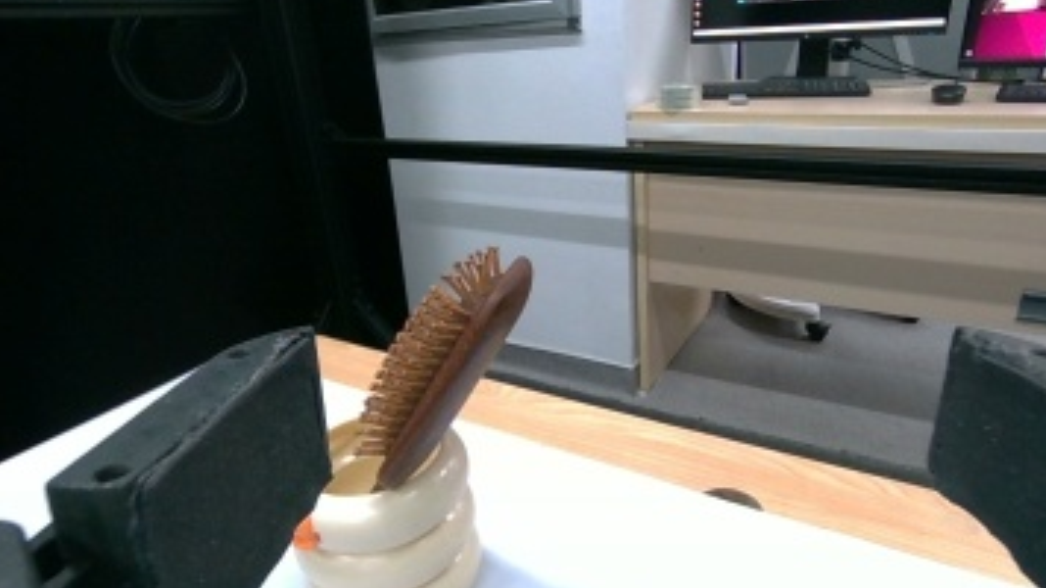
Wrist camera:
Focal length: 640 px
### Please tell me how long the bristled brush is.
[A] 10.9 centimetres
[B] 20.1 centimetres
A

